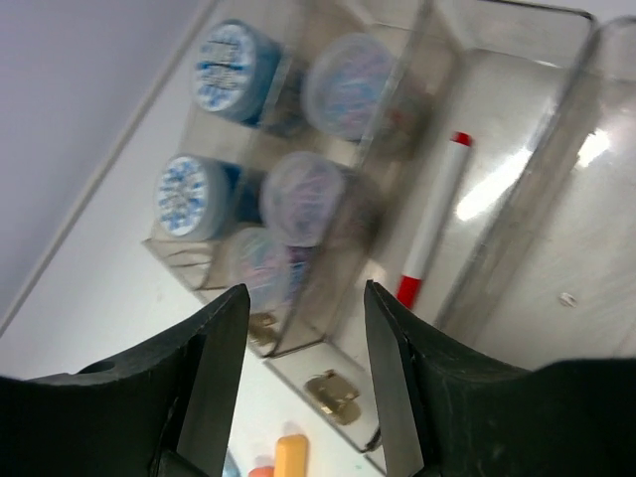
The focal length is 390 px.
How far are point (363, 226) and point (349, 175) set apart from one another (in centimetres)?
4.3

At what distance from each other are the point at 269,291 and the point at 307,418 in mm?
118

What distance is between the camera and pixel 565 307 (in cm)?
20.3

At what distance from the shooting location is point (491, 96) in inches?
8.94

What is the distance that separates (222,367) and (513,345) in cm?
17.6

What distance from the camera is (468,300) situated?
0.748 feet

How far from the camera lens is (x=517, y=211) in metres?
0.216

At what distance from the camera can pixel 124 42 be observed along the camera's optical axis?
1.351 feet

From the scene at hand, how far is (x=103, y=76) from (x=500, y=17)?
0.417 metres

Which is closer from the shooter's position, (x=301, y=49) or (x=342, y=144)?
(x=301, y=49)

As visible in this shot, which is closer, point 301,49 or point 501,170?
point 501,170

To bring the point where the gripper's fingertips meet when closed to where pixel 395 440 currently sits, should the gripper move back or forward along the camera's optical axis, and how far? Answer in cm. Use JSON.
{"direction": "back", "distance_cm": 6.1}

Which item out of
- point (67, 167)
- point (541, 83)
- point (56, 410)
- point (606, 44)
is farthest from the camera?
point (67, 167)

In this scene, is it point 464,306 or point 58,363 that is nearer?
point 464,306

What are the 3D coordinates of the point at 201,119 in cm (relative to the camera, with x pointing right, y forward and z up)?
(-9.3, 30.8, 9.6)

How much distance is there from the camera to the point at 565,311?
203 mm

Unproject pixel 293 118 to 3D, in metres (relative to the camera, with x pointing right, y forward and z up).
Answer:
(-0.018, 0.273, 0.085)

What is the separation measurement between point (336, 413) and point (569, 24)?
0.744ft

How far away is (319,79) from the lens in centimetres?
23.6

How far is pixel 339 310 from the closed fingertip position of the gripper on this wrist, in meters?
0.140

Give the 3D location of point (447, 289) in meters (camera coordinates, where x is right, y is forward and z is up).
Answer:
(0.078, 0.239, -0.029)

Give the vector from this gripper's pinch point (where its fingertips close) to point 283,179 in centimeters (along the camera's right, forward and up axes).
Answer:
(-1.8, 10.0, 5.9)

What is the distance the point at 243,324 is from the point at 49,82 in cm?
42.6

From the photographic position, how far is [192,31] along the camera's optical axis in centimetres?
40.5

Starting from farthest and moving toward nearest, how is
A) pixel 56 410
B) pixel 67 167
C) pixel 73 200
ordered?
pixel 73 200
pixel 67 167
pixel 56 410

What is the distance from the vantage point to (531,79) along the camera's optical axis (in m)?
0.215

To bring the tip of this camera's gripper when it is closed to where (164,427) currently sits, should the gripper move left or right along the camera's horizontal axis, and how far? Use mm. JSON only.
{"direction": "left", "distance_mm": 22}
